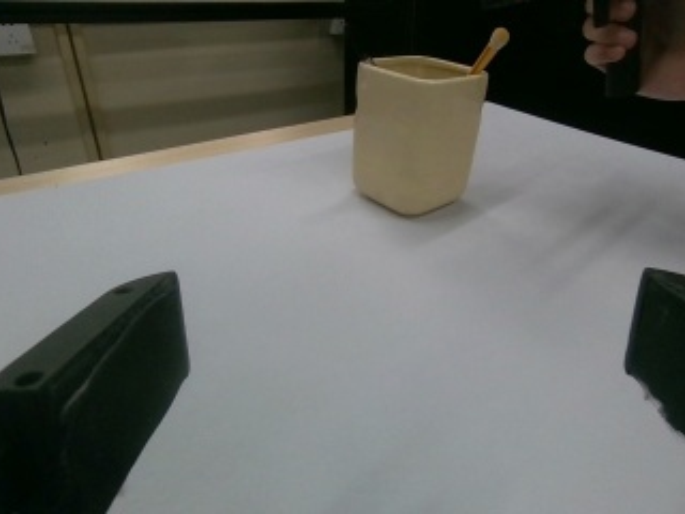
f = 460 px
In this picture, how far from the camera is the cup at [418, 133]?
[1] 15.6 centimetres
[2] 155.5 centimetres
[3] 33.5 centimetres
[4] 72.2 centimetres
[3] 33.5 centimetres
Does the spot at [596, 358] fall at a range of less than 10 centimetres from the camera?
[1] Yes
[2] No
[2] No
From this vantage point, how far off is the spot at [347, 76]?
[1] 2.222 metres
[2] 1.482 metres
[2] 1.482 metres
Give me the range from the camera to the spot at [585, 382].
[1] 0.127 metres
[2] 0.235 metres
[2] 0.235 metres
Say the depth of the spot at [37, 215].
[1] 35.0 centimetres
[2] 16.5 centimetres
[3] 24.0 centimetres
[1] 35.0 centimetres
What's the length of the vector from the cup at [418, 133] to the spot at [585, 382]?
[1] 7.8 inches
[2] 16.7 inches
[1] 7.8 inches
